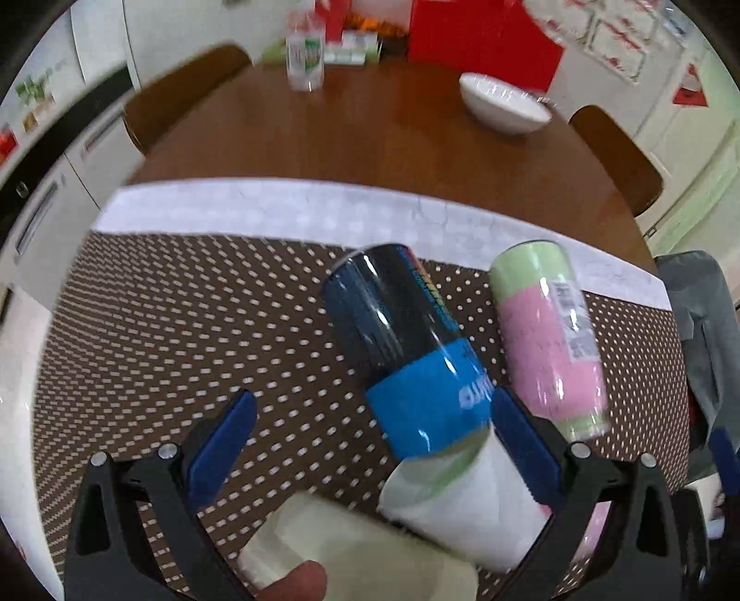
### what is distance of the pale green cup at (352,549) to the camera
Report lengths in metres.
0.091

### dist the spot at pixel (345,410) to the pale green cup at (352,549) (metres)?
0.097

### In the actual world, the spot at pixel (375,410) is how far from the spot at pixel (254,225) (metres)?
0.192

